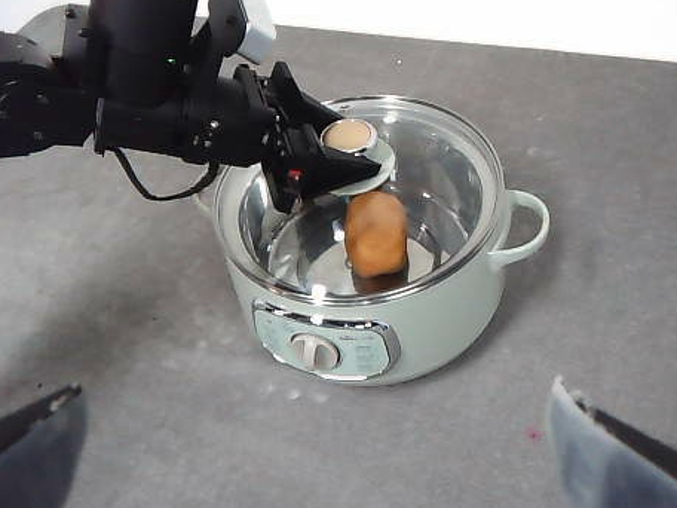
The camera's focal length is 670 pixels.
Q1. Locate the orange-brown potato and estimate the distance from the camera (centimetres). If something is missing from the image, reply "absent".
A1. (376,236), 56.4 cm

